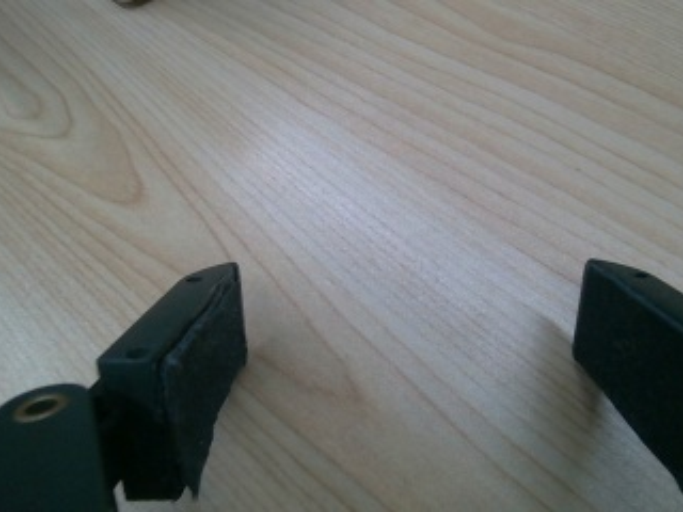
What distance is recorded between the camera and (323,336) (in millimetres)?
108

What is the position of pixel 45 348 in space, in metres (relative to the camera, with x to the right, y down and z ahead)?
(-0.068, 0.021, 0.111)

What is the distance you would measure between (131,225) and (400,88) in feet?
0.291

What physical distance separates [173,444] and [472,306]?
7.2 centimetres

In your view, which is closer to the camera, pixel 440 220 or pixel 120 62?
pixel 440 220

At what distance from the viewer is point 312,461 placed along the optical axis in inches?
3.75

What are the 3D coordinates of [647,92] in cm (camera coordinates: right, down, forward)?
(9.7, -5.2, 14.0)

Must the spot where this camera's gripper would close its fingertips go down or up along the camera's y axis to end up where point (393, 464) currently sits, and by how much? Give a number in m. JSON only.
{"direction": "down", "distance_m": 0.036}

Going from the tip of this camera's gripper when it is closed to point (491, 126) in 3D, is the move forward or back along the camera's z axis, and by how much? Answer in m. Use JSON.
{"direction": "forward", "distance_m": 0.024}

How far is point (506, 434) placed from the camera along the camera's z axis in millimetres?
95

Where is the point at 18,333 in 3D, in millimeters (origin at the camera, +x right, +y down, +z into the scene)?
(-75, 18, 113)

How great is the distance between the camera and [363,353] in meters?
0.105

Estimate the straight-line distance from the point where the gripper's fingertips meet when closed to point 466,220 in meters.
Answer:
0.024

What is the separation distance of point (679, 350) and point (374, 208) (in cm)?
7.8

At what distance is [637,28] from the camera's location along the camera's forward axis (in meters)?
0.154

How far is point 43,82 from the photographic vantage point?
15.5 cm

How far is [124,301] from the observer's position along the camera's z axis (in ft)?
0.378

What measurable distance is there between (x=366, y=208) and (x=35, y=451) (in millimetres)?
89

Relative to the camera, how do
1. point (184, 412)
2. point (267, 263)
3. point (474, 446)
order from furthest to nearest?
point (267, 263) → point (474, 446) → point (184, 412)

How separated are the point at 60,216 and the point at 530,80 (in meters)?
0.144

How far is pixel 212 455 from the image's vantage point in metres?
0.098

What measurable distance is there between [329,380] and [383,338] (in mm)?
15

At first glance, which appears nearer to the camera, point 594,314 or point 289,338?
point 594,314

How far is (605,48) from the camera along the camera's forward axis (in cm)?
15.0

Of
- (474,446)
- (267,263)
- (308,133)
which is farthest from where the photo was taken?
(308,133)

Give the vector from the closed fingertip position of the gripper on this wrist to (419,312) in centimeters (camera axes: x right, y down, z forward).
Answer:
(0.2, 0.7, -0.3)

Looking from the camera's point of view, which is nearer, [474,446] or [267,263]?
[474,446]
